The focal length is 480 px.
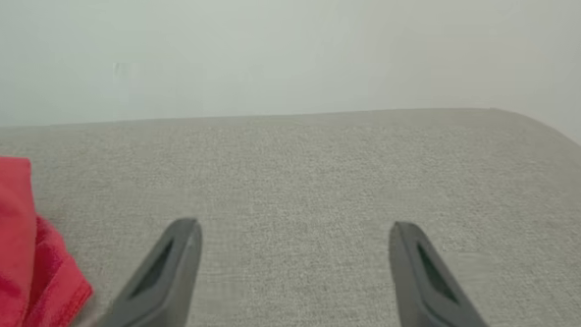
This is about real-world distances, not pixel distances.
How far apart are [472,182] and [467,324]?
27.6 centimetres

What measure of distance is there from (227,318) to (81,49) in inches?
18.59

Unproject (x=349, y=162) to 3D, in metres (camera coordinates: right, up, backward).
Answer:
(0.042, 0.000, -0.351)

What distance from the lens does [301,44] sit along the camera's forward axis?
0.607 m

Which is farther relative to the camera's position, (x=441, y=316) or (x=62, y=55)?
(x=62, y=55)

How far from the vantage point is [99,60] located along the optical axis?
0.590 meters

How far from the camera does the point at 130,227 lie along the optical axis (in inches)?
10.74

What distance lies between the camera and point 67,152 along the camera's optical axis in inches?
14.14

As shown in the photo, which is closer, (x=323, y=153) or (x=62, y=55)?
(x=323, y=153)

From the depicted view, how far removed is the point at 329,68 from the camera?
0.625 meters

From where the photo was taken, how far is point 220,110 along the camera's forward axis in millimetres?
636

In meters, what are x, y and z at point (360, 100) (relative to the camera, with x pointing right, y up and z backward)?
(0.092, 0.084, -0.651)

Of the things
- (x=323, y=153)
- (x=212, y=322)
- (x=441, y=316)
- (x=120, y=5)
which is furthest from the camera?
(x=120, y=5)

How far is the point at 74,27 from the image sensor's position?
0.569m

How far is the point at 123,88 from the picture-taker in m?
0.610

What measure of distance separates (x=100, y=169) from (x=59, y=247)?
0.399ft

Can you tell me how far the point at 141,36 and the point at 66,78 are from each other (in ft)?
0.353

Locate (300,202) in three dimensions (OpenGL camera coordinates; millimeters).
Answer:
(6, -25, -300)

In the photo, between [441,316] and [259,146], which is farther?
[259,146]

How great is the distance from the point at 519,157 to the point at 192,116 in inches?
15.98

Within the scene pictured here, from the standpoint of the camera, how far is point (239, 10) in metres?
0.580

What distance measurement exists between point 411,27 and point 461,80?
0.107 metres

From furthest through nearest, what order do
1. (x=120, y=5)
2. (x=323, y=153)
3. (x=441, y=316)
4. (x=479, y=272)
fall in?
(x=120, y=5)
(x=323, y=153)
(x=479, y=272)
(x=441, y=316)
